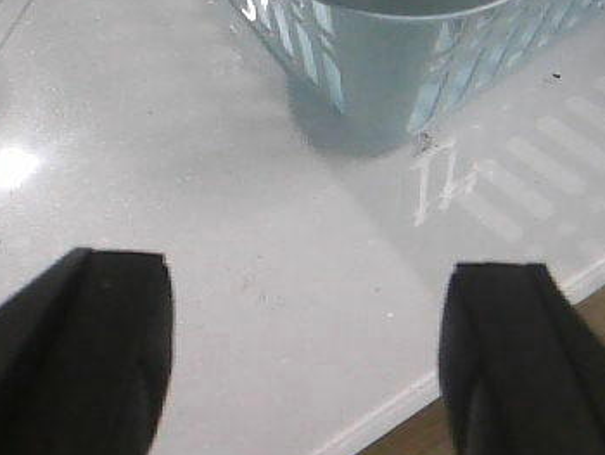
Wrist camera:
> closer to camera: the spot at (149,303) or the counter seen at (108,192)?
The spot at (149,303)
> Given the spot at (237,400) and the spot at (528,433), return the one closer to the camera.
The spot at (528,433)
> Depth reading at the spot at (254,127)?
Around 416 mm
